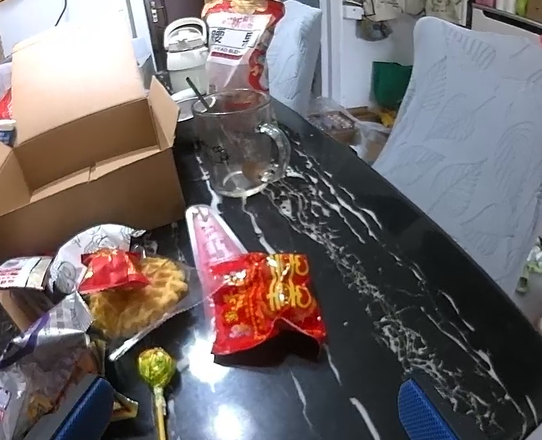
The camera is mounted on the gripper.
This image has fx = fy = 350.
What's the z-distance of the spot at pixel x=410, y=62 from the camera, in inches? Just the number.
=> 86.0
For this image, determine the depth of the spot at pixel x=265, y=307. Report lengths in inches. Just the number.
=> 9.4
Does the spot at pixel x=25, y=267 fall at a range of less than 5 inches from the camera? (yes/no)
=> no
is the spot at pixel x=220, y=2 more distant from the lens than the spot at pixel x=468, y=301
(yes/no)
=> yes
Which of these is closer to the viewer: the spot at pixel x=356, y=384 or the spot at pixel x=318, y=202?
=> spot at pixel x=356, y=384
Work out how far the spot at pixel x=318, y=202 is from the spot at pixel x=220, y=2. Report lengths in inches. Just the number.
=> 14.8
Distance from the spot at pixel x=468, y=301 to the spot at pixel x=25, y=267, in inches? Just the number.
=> 15.2
